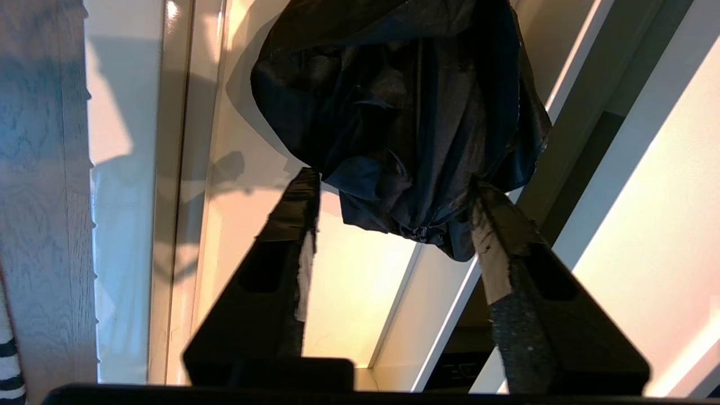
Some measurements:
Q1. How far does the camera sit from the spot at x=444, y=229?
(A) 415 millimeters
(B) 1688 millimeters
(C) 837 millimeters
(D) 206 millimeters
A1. (D) 206 millimeters

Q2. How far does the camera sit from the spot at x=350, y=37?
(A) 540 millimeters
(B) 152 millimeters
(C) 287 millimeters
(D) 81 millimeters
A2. (B) 152 millimeters

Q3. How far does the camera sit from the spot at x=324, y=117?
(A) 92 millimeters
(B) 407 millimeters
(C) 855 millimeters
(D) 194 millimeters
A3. (D) 194 millimeters

